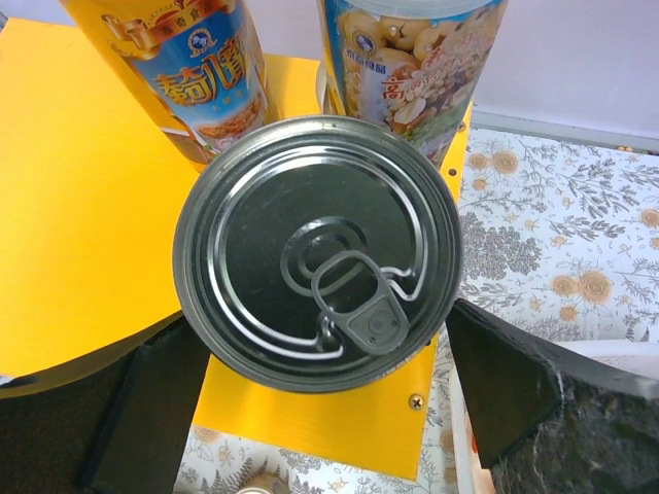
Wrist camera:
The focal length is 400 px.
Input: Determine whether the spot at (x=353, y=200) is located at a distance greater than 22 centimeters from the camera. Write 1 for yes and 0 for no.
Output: 0
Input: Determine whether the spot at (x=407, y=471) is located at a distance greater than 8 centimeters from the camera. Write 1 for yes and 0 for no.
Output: 1
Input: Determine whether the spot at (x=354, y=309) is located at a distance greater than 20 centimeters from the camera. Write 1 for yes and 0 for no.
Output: 0
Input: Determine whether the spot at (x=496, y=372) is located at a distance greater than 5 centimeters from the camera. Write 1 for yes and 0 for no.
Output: 1
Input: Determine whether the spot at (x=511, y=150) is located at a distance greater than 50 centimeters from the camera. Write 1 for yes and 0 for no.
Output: 1
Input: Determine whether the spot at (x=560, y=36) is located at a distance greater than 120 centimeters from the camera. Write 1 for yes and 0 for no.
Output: 0
